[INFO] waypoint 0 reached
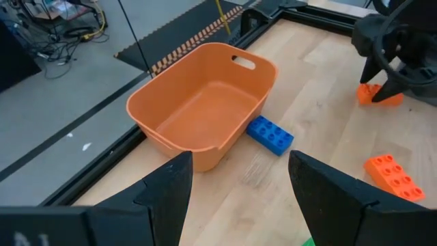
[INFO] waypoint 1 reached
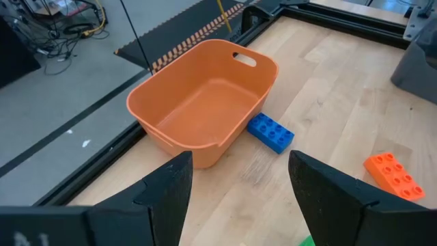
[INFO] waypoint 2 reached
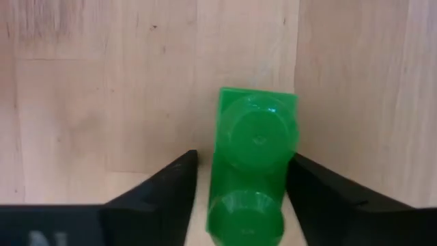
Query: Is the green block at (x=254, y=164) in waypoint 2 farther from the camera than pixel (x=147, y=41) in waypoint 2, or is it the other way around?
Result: Pixel (x=147, y=41) in waypoint 2 is further away.
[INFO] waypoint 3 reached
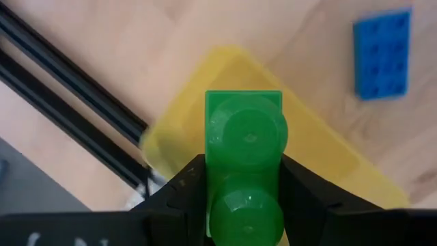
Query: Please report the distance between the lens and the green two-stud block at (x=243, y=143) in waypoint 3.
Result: Estimated at 77 mm.
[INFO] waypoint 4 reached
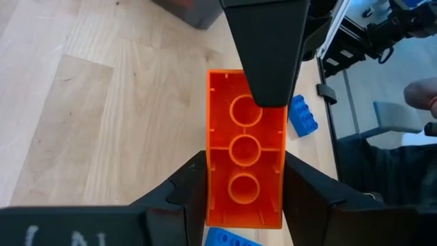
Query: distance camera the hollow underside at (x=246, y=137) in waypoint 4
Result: It's roughly 93 mm from the lens.
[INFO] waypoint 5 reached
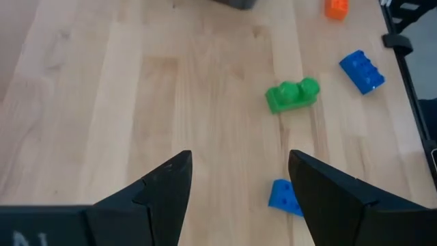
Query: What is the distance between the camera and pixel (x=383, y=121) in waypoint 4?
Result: Somewhere near 721 mm.
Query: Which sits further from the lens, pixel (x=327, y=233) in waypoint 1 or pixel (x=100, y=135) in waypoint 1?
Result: Pixel (x=100, y=135) in waypoint 1 is more distant.
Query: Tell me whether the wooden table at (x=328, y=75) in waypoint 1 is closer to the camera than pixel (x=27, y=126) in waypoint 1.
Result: Yes
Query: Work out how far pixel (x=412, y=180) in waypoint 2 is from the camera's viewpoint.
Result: It's 101 mm away.
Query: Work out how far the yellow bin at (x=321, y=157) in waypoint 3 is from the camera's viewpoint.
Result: It's roughly 226 mm from the lens.
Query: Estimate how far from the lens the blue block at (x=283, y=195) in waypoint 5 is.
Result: The camera is 249 mm from the blue block at (x=283, y=195) in waypoint 5.
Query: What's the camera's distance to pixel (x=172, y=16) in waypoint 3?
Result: Depth: 210 mm.
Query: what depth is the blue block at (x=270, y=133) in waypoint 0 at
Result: Depth: 326 mm.
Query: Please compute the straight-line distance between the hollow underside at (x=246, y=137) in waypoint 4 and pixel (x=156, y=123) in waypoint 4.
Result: Straight line: 175 mm.
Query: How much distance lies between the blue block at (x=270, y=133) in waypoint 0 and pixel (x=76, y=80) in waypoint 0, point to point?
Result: approx 2072 mm
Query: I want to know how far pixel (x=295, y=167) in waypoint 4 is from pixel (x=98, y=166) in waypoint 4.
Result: approx 190 mm
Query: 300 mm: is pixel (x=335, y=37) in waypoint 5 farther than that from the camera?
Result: Yes
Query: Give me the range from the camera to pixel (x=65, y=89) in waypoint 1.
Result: 1783 mm.
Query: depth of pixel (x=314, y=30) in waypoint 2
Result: I'd say 98 mm.
